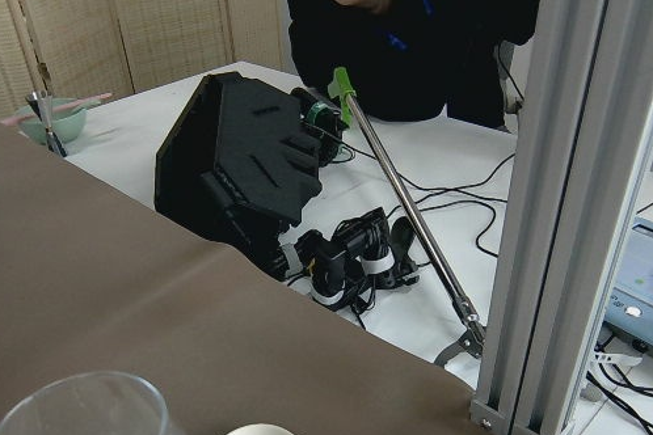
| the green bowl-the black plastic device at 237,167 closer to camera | The black plastic device. |
